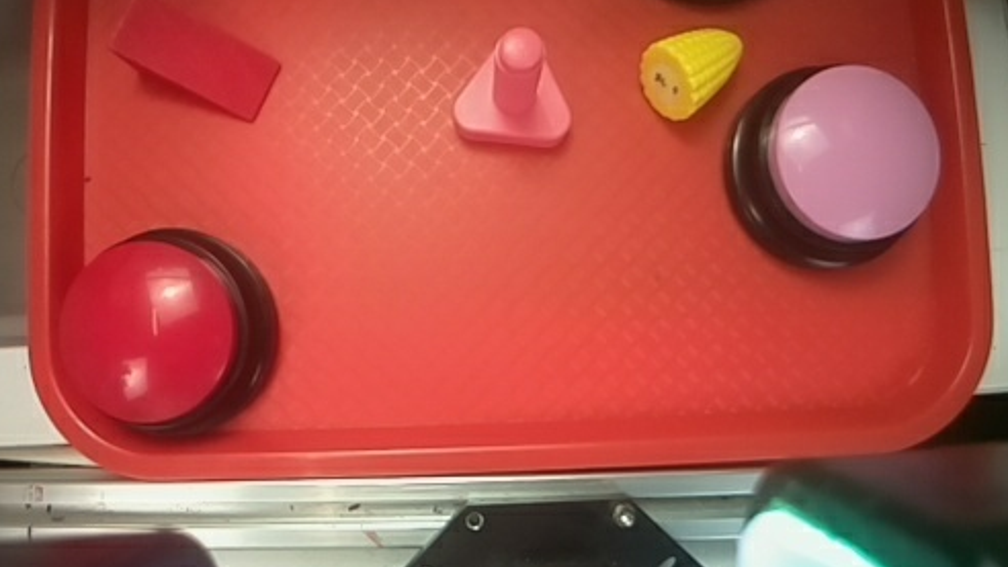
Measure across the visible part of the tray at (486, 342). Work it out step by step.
Actual size ≈ 41.4 cm
Opposite edges: (31, 154), (978, 154)
Size in the image = 978 − 31 = 947 px
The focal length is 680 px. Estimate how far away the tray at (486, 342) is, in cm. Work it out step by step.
Depth = focal length × actual size ÷ size in the image = 680 × 41.4 ÷ 947 = 29.7 cm
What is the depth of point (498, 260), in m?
0.294
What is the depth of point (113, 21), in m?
0.295
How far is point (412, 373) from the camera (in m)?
0.292
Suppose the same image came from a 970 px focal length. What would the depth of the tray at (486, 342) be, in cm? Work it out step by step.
Depth = focal length × actual size ÷ size in the image = 970 × 41.4 ÷ 947 = 42.4 cm
